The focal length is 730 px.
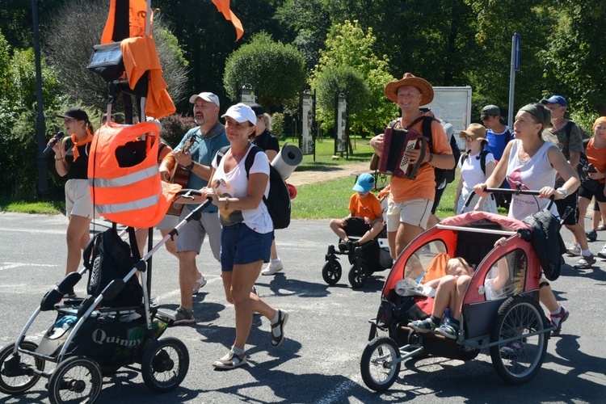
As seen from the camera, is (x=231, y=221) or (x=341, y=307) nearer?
(x=231, y=221)

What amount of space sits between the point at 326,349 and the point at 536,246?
1.92 metres

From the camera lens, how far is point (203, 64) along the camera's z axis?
5538cm

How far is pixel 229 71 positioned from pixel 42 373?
32.9 m

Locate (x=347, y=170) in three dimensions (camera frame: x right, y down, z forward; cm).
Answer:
(163, -113, 2650)

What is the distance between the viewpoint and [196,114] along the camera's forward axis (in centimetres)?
675

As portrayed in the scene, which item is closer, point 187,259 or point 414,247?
point 414,247

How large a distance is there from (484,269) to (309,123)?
23.5m

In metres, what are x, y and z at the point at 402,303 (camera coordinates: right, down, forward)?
(0.73, 0.75, 5.36)

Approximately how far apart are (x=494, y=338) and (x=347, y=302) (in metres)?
2.81

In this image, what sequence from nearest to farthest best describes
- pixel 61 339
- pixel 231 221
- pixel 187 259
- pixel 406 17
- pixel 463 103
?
pixel 61 339
pixel 231 221
pixel 187 259
pixel 463 103
pixel 406 17

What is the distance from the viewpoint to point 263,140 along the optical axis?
817cm

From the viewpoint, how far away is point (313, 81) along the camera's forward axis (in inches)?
1630

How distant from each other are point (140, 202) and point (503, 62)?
4815cm

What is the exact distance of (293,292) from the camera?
8.25 meters

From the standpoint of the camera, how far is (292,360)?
5848 mm

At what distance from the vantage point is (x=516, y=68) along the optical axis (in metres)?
13.9

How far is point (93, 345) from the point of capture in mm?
4688

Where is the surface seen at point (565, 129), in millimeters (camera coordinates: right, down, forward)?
(3372, -930, 9367)

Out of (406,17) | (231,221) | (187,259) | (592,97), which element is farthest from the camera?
(406,17)

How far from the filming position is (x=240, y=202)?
5.30 metres

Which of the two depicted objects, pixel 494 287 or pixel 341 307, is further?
pixel 341 307

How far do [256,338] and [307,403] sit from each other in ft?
5.54
